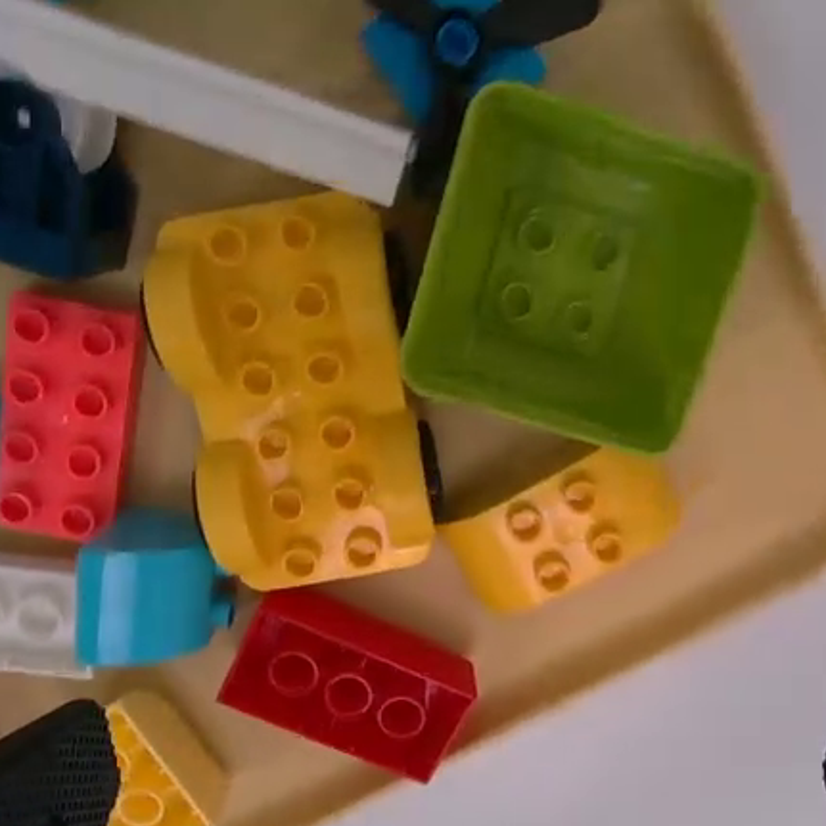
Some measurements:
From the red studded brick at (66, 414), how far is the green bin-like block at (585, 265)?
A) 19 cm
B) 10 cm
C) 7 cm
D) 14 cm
D
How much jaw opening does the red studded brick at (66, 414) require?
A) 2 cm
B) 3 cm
B
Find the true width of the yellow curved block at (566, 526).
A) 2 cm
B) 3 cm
B
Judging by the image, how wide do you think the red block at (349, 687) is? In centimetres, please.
4 cm
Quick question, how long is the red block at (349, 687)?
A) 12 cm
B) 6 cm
B
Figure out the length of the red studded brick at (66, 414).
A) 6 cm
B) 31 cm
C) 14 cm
A
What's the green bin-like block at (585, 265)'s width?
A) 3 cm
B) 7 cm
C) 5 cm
B
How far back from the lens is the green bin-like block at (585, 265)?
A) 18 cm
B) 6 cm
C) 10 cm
A
